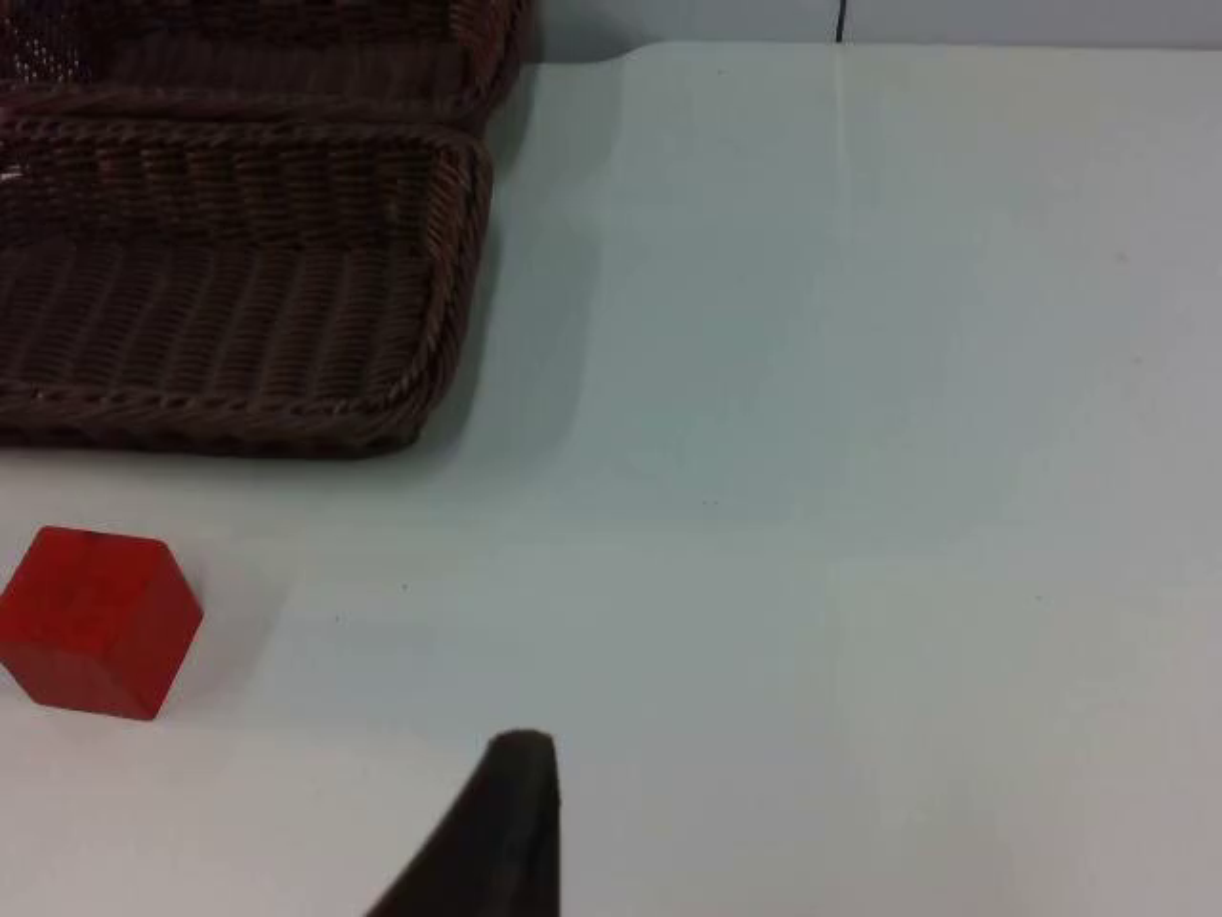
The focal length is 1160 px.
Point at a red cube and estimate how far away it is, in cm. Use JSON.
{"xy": [96, 621], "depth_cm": 40.4}
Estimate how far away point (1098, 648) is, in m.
0.44
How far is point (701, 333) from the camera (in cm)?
55.7
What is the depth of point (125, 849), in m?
0.40
